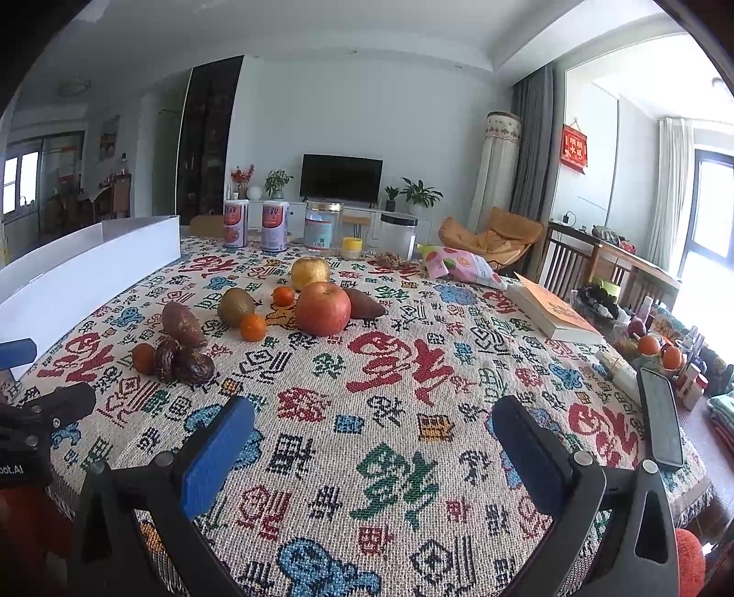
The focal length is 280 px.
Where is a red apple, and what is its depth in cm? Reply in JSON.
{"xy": [322, 307], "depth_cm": 31.9}
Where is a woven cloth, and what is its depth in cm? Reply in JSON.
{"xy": [373, 477], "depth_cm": 17.9}
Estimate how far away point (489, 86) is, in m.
2.232
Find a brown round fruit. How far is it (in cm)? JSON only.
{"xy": [143, 353], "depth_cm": 21.1}
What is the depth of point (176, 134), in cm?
271.1
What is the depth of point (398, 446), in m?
0.208
